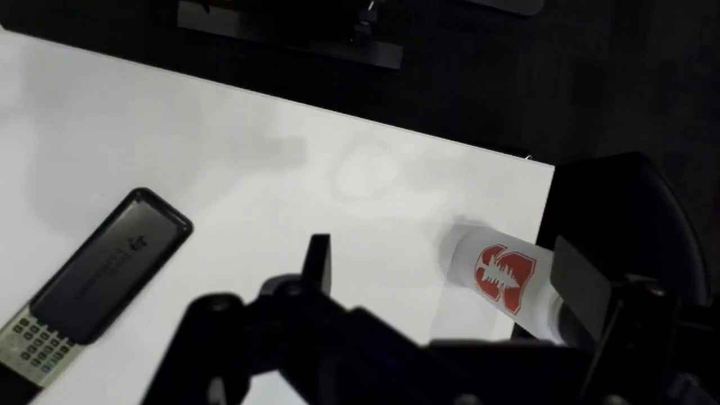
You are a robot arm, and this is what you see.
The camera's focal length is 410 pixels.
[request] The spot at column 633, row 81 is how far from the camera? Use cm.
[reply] ~143.3cm.
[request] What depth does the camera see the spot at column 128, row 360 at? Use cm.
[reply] ~52.6cm.
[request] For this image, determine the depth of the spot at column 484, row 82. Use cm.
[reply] ~132.7cm.
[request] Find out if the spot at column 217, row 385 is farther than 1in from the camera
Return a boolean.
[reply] True
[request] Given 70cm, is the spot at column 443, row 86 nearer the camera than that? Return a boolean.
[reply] False
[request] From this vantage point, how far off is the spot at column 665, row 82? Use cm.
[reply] ~145.8cm.
